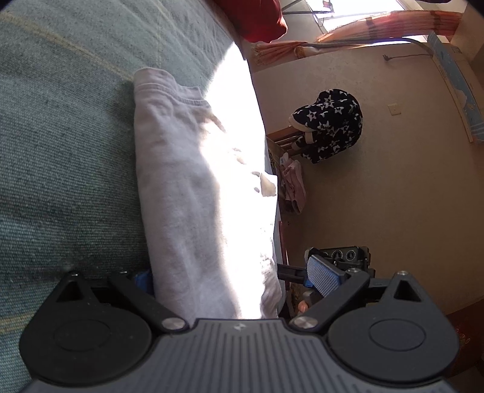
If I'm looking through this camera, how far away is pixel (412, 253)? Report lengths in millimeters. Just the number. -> 1133
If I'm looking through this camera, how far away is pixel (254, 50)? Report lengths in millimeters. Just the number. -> 1613
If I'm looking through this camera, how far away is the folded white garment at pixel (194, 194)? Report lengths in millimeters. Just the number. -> 156
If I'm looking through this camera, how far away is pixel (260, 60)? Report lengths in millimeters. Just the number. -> 1622
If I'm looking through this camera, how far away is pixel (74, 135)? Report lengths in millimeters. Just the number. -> 90
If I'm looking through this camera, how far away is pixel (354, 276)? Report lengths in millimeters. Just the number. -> 88
